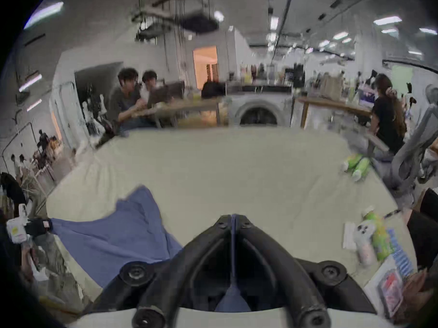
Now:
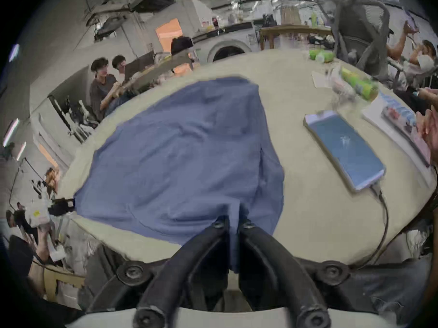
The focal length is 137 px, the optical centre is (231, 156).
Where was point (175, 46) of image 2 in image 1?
[207, 90]
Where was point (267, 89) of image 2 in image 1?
[299, 242]
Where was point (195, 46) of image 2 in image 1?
[227, 96]
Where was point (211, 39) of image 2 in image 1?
[245, 93]
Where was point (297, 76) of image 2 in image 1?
[332, 220]
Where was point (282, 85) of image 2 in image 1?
[315, 237]
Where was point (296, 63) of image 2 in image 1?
[334, 181]
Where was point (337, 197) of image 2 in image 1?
out of view
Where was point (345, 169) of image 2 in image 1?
out of view
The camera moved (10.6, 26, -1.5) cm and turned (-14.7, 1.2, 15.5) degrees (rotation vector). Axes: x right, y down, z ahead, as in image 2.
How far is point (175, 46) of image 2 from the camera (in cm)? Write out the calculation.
Match in image 1: (207, 90)
Lens distortion: too large to triangulate
Depth: about 94.2 cm
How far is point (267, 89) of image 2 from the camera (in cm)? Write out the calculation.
Match in image 1: (299, 242)
Lens distortion: too large to triangulate
Depth: about 32.2 cm
